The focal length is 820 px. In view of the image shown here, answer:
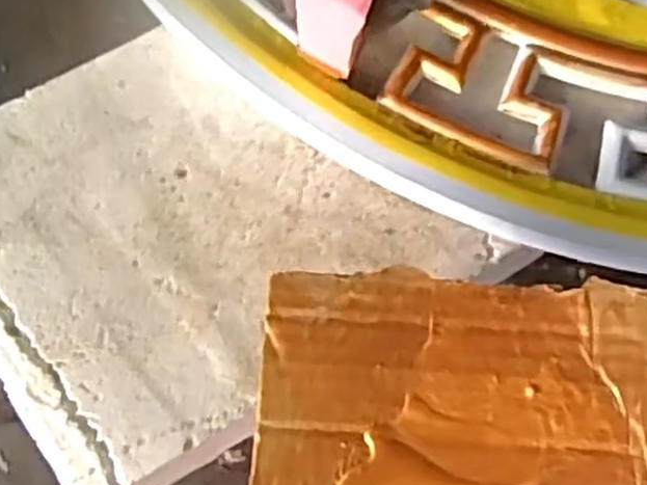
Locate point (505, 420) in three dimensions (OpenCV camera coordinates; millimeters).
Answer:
(71, 70, 319)

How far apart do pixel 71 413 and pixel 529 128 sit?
0.27 meters

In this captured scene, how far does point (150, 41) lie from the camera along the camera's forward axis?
44.6 cm

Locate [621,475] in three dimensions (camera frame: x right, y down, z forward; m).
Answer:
(0.114, 0.089, 0.311)

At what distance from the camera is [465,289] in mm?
337

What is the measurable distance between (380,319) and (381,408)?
36mm

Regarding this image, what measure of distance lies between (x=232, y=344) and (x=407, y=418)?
0.11 meters

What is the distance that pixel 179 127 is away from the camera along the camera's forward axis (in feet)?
1.40

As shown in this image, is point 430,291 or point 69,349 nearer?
point 430,291

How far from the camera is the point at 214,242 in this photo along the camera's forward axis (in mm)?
406

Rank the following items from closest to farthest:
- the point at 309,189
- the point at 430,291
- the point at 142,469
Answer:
the point at 430,291 < the point at 142,469 < the point at 309,189

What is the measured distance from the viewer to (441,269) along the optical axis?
0.41m

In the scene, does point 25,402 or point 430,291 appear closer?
point 430,291

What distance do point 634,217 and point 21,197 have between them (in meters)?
0.30

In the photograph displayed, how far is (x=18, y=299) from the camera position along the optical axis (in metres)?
0.40

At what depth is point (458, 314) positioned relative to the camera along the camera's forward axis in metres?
0.33

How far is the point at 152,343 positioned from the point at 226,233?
0.07m

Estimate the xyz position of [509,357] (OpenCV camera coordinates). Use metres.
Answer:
(0.075, 0.046, 0.328)

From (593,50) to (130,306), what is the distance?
0.886ft

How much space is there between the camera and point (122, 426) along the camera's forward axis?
381mm

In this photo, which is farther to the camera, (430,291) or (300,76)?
(300,76)

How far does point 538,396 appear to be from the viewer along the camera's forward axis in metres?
0.32

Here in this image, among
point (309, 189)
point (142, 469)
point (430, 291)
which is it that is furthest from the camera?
point (309, 189)
